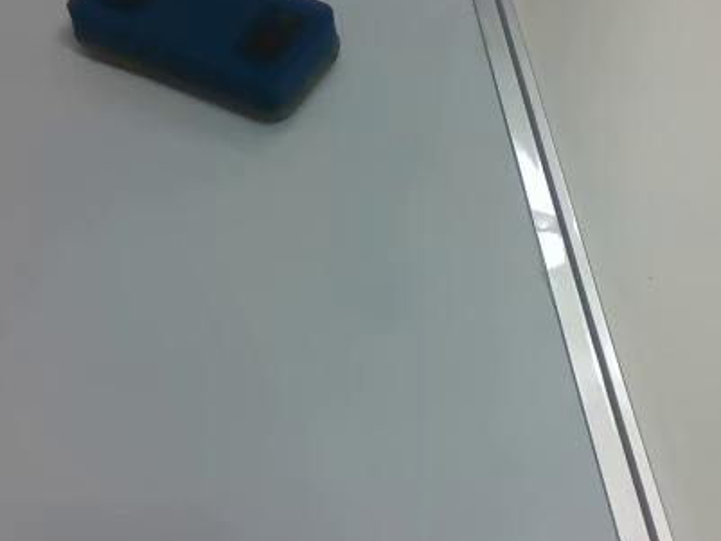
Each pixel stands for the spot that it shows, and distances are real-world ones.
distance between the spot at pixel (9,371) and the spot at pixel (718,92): 12 inches
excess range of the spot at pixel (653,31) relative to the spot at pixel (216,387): 4 inches
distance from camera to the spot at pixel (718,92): 19 inches
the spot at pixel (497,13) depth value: 20 inches
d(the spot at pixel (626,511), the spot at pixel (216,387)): 6 inches
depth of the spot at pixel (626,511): 14 inches
